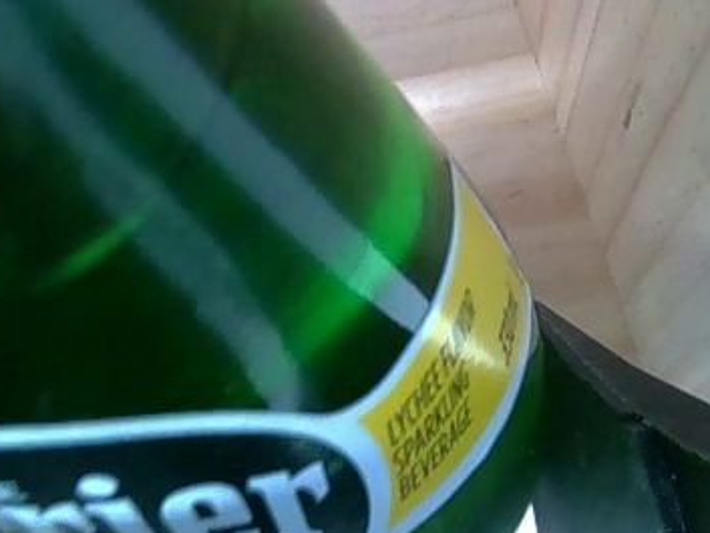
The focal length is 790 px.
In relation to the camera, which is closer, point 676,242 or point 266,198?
point 266,198

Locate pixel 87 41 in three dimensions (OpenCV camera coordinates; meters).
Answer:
(-0.018, -0.015, 0.051)

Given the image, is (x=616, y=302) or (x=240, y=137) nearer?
(x=240, y=137)

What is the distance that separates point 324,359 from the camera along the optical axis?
0.214ft

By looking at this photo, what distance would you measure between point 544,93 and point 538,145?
0.050ft

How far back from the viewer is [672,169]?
133mm

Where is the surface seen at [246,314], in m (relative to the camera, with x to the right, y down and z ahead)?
(-0.008, 0.004, 0.061)

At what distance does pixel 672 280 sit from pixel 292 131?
0.104 m

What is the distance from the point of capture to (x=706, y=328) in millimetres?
135

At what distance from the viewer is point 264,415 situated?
2.50 inches

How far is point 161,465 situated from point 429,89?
15.8cm

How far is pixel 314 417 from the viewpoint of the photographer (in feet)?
0.215

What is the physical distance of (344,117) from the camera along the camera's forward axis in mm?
68

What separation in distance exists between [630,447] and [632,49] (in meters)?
0.084

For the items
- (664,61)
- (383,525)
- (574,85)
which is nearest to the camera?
(383,525)

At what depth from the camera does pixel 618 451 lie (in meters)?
0.081

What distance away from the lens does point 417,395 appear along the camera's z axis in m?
0.073

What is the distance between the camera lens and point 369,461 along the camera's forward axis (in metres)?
0.070

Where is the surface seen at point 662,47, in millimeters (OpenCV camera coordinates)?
(49, -35, 125)

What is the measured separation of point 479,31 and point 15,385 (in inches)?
6.98

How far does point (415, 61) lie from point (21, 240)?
0.169m

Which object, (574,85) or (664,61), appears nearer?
(664,61)

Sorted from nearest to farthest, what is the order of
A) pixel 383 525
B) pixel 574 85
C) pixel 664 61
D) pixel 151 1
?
pixel 151 1 < pixel 383 525 < pixel 664 61 < pixel 574 85
